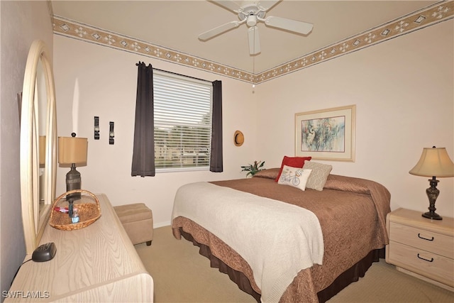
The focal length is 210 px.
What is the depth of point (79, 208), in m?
1.487
